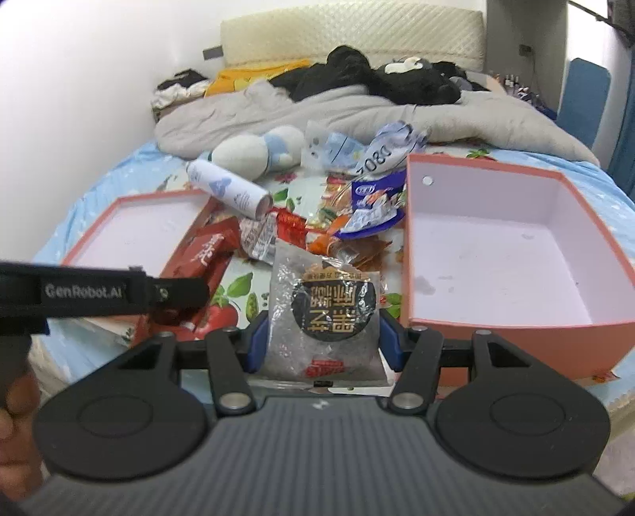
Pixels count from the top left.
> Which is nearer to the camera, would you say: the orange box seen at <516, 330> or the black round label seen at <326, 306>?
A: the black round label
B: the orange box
A
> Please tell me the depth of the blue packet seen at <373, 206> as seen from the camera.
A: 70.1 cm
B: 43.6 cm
B
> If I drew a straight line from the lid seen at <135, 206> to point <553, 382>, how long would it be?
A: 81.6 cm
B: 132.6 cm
A
